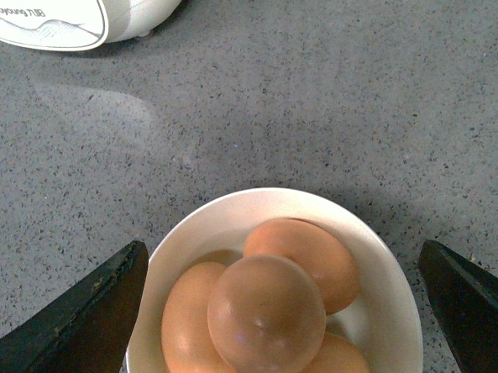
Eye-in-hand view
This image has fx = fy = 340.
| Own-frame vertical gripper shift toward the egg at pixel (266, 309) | down |
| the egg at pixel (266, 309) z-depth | 103 mm |
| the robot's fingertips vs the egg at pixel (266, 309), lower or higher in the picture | higher |
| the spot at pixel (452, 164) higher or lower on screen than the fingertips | higher |
